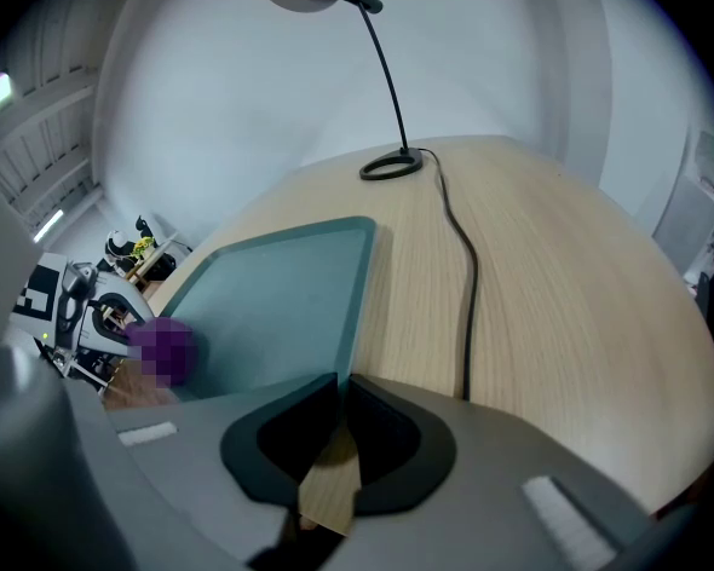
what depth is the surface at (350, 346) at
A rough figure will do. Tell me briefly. Measured from the camera, the surface at (350, 346) is 0.13 m away.
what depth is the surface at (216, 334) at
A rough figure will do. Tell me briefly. Measured from the camera, the surface at (216, 334) is 0.16 m away.
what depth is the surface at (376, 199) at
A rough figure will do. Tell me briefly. Measured from the camera, the surface at (376, 199) is 0.28 m away.
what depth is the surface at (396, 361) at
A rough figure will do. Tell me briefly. Measured from the camera, the surface at (396, 361) is 0.11 m away.
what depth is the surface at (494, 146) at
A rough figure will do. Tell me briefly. Measured from the camera, the surface at (494, 146) is 0.36 m away.
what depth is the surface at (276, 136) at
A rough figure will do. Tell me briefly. Measured from the camera, the surface at (276, 136) is 0.64 m away.
